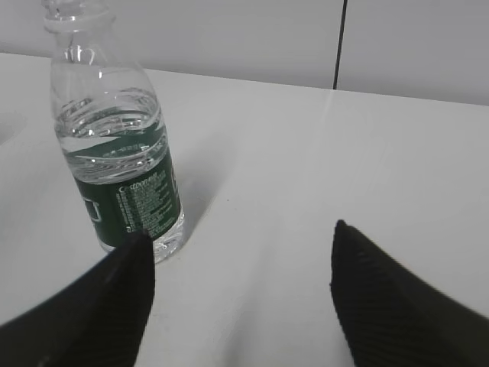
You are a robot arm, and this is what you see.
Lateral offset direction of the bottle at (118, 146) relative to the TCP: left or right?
left

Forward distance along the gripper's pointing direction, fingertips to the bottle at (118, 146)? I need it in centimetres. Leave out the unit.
8.9

